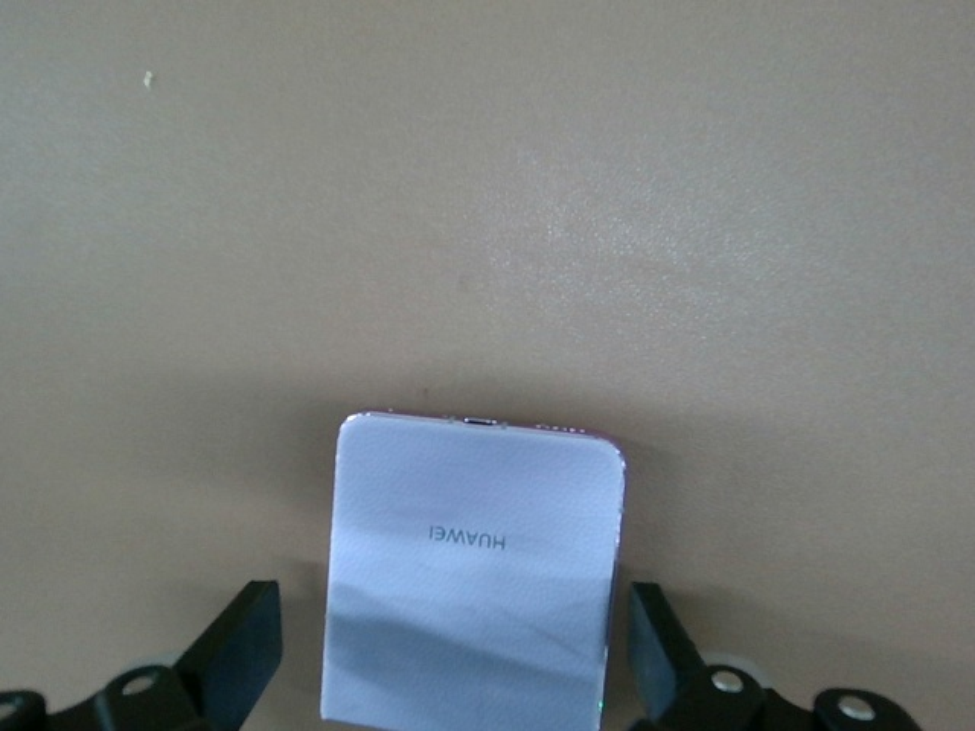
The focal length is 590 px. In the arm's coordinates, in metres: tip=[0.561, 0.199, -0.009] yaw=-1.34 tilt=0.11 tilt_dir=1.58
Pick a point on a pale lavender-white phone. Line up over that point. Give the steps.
Pale lavender-white phone: pixel (473, 562)
Going straight down, the gripper lands at: (455, 595)
Gap right in the picture ~ 0.007 m
Gap up in the picture ~ 0.015 m
Picture right, in the arm's axes = (cos(yaw), sin(yaw)) = (cos(-1.34), sin(-1.34)) = (0.229, -0.973)
Picture up, in the arm's axes = (-sin(yaw), cos(yaw)) = (0.973, 0.229)
Move = gap right * picture right + gap up * picture up = 0.007 * (0.229, -0.973) + 0.015 * (0.973, 0.229) = (0.016, -0.003) m
Target = tip + move = (0.561, 0.199) + (0.016, -0.003) = (0.577, 0.196) m
Distance to move = sqrt(0.016**2 + (-0.003)**2) = 0.016 m
Lined up already (within 0.02 m)? 0.016 < 0.02, so yes
